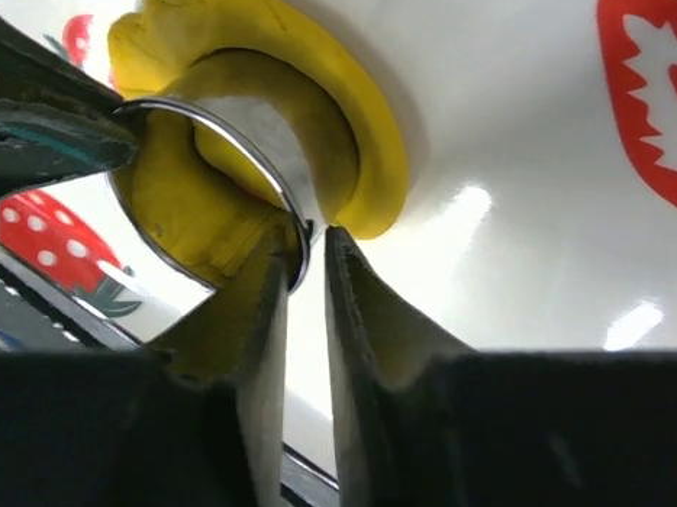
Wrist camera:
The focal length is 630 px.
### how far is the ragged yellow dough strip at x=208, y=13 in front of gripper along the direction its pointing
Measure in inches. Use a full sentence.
The forward distance from the fingertips along the gripper's pointing direction to the ragged yellow dough strip at x=208, y=13 is 1.6 in.

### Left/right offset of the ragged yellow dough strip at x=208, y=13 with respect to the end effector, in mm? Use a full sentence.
The arm's lateral step to align the jaws with the ragged yellow dough strip at x=208, y=13 is 24 mm left.

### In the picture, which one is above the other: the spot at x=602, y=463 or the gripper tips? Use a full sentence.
In the picture, the gripper tips are above the spot at x=602, y=463.

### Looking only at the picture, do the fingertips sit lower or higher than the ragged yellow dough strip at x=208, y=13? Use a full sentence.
In the picture, the fingertips appear lower than the ragged yellow dough strip at x=208, y=13.

